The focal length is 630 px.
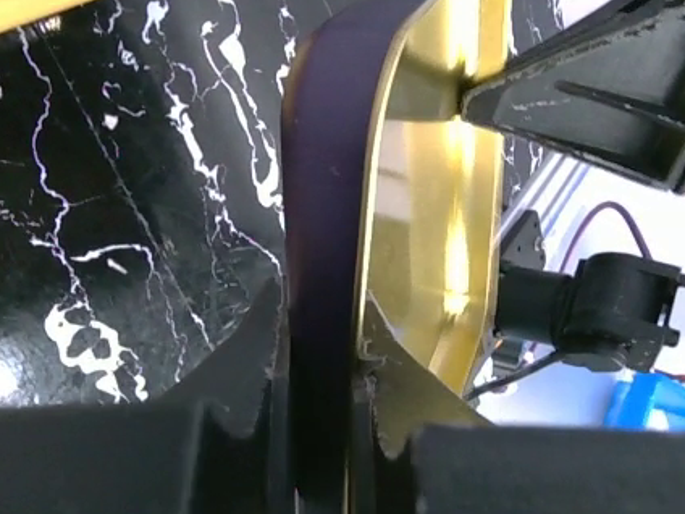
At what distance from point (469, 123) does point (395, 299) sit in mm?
80

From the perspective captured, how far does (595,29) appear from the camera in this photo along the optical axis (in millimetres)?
221

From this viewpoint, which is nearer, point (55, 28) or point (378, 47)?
point (378, 47)

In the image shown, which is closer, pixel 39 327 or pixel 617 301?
pixel 39 327

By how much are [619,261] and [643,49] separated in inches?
11.78

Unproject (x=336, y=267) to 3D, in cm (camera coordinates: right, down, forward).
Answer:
(-0.1, 0.1, 9.3)

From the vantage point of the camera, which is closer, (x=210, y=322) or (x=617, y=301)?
(x=210, y=322)

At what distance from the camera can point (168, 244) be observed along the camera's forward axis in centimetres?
30.6

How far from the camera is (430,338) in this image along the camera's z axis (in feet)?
0.843

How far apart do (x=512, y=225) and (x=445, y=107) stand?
0.388 m

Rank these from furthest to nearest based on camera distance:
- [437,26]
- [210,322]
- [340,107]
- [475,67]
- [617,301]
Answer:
[617,301] → [210,322] → [475,67] → [437,26] → [340,107]

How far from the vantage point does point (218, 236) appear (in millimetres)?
328

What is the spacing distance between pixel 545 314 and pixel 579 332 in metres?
0.035

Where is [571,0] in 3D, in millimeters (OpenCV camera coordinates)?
(241, -270, 648)

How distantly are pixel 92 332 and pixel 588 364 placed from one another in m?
0.369

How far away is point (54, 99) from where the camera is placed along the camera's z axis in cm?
25.3

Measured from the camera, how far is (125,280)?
28.9 centimetres

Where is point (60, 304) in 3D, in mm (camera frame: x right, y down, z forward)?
(-120, 20, 267)

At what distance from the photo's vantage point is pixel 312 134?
8.9cm

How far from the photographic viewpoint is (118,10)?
10.55 inches

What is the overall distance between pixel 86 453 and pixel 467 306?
0.259 meters

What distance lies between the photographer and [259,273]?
1.163 feet

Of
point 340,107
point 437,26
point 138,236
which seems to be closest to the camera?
point 340,107
